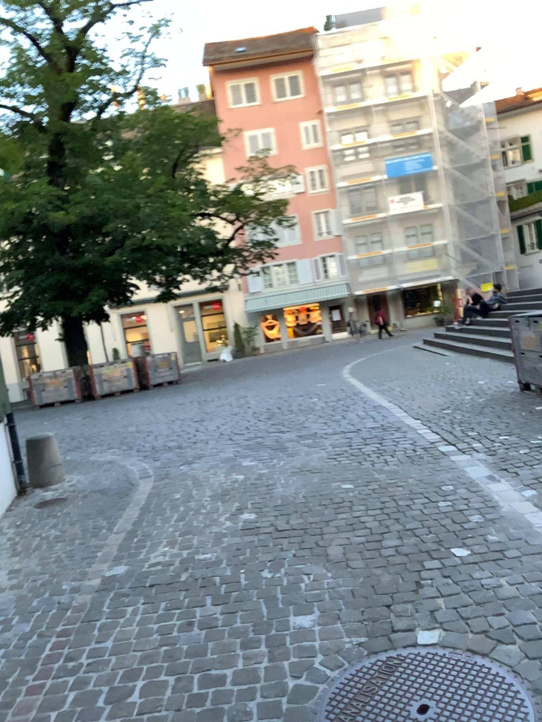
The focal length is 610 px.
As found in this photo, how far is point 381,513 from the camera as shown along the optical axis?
3867 millimetres

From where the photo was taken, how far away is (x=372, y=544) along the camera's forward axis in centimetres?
339

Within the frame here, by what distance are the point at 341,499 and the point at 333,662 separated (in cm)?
196

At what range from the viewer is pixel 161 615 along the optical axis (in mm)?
2871

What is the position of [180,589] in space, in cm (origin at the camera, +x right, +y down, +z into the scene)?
(-46, 122, 311)

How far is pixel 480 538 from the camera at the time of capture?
3.26m

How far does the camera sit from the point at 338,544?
3445 mm

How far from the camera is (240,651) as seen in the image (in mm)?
2469

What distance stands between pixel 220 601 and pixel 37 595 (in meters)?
1.07

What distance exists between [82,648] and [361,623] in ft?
4.02

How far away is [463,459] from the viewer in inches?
189

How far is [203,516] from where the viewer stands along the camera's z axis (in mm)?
4180

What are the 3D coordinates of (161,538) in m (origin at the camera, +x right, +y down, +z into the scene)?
(-0.69, 1.18, 3.86)

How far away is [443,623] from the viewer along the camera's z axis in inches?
97.4

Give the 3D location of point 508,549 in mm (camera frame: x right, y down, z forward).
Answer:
(1209, 1000, 3070)
